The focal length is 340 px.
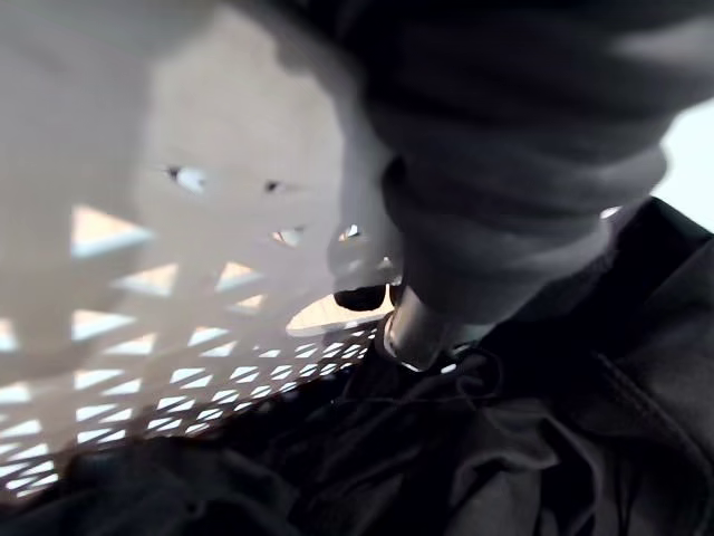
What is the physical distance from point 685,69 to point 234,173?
53 mm

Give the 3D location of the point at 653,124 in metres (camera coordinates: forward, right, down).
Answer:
(0.036, 0.031, -0.017)

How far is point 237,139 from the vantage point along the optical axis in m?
0.045

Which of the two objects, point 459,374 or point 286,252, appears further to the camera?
point 459,374

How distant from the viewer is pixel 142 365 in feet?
0.260

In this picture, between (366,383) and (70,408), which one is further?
(366,383)

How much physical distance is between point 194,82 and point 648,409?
0.159 meters

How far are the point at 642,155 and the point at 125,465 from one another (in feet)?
0.483

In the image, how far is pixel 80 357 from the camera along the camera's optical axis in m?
0.066

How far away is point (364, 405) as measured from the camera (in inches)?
5.83

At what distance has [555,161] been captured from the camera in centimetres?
4.1

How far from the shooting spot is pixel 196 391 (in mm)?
109

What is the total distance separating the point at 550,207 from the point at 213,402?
0.128 metres

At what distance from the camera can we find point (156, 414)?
0.107 meters

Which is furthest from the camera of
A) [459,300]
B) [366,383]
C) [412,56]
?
[366,383]

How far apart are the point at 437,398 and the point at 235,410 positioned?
0.279 feet

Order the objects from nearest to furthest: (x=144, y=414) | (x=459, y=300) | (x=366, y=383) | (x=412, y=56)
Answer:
1. (x=412, y=56)
2. (x=459, y=300)
3. (x=144, y=414)
4. (x=366, y=383)

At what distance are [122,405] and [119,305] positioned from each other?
4.6 cm

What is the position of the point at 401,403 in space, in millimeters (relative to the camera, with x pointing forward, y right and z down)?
(142, 15, 53)

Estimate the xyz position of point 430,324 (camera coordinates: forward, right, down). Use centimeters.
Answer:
(7.7, 1.5, 1.0)

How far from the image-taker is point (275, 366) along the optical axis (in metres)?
0.123

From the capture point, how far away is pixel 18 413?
0.221 ft
